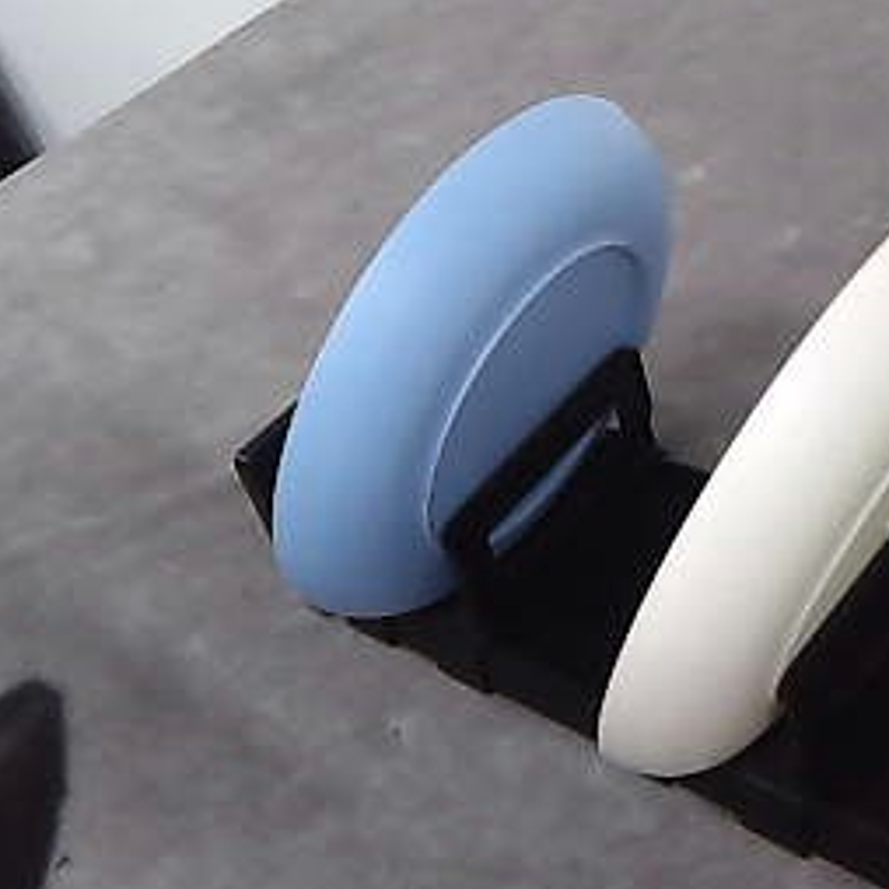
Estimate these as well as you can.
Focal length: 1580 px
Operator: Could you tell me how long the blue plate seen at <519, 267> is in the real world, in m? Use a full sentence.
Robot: Measured end to end, the blue plate seen at <519, 267> is approximately 0.185 meters.
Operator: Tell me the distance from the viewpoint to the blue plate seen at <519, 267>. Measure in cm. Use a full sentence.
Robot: In this image, the depth of the blue plate seen at <519, 267> is roughly 47.9 centimeters.
